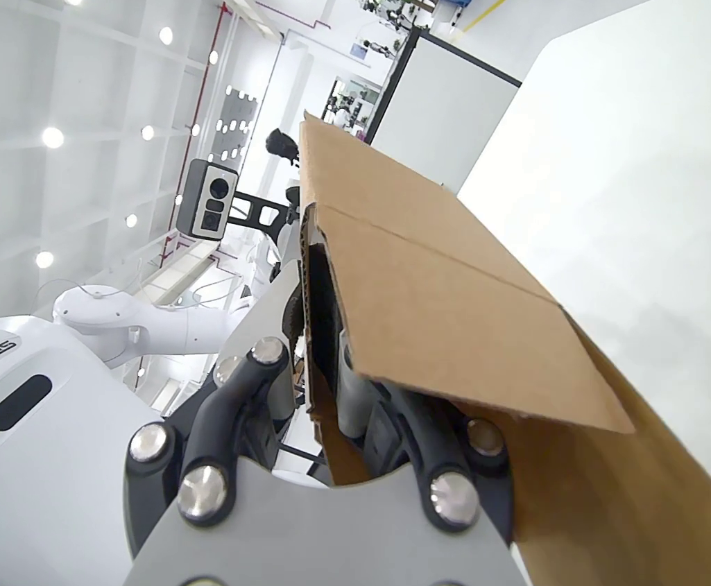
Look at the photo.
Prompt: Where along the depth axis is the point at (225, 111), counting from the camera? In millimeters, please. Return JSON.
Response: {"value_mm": 6084}

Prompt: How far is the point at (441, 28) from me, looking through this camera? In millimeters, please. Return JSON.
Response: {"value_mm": 4330}

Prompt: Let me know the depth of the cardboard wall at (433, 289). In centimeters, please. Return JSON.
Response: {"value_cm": 9.4}

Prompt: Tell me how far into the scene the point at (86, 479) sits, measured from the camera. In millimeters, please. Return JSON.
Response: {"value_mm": 304}

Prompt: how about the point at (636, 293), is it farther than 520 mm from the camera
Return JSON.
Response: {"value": false}

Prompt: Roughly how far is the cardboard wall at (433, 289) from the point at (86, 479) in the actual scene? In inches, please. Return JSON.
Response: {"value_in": 15.5}

